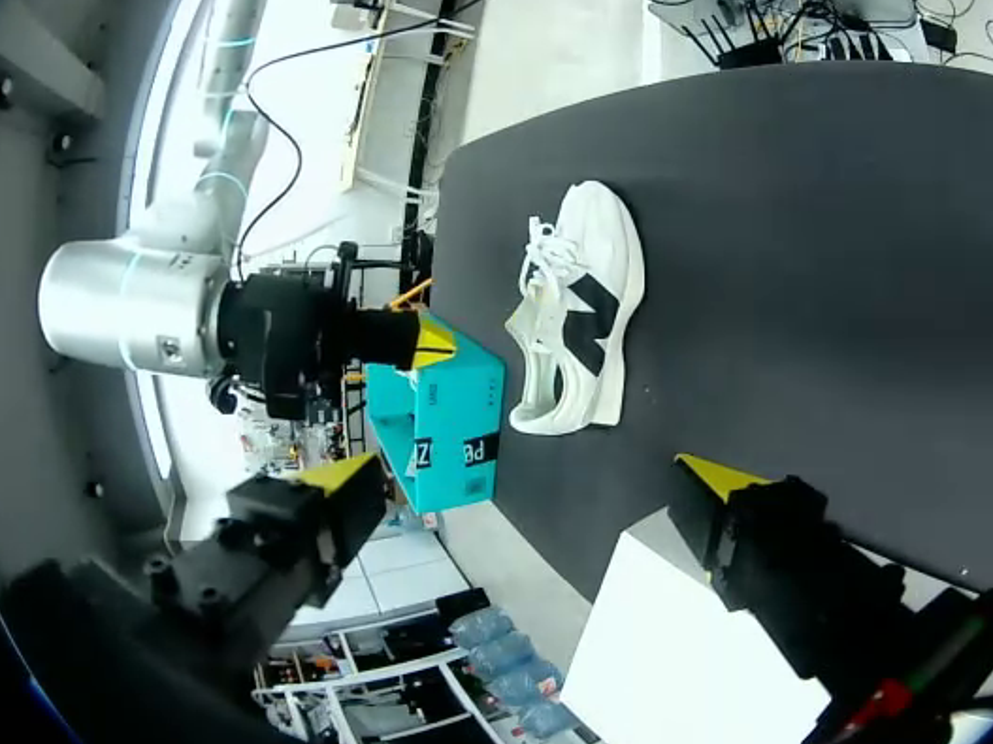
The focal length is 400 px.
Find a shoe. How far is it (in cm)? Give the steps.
Location: (581, 270)
Edges: (550, 433), (598, 184)
Apparent span = sqrt((598 - 550)^2 + (433 - 184)^2) = 254 px
True span ≈ 28.0 cm
Depth = focal length * true span / apparent span = 400 * 28.0 / 254 = 44.1 cm
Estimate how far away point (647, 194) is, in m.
0.408
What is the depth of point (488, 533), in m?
2.397
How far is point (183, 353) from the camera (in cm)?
20.4
